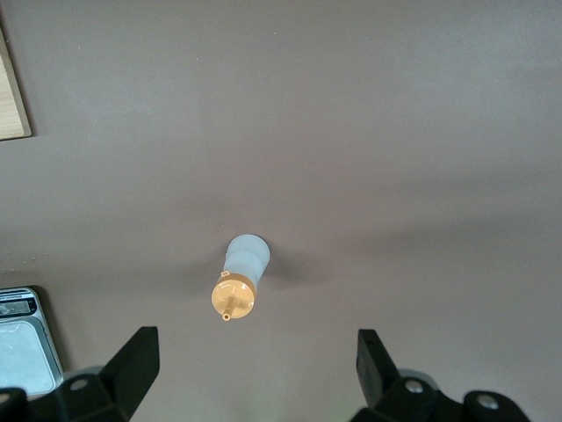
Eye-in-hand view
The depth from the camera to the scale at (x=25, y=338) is 22.8 inches.
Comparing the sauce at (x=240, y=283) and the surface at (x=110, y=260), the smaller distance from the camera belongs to the sauce at (x=240, y=283).
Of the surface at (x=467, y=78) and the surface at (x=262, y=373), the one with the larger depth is the surface at (x=262, y=373).
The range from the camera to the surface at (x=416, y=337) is 23.7 inches.
